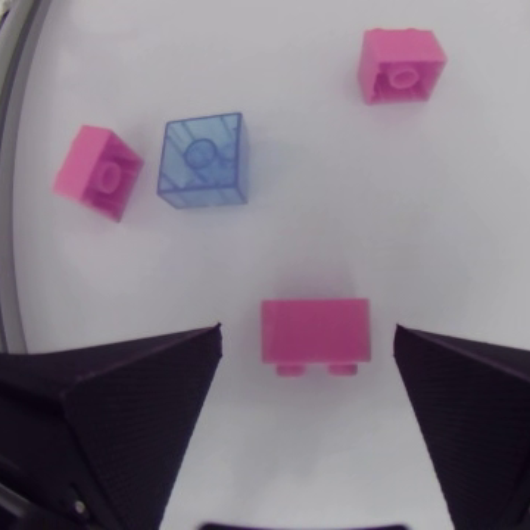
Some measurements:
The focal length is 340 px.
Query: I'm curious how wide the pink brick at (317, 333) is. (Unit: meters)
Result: About 0.02 m.
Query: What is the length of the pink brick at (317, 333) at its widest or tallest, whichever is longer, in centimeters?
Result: About 3 cm.
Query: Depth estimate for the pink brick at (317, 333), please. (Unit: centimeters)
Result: About 9 cm.
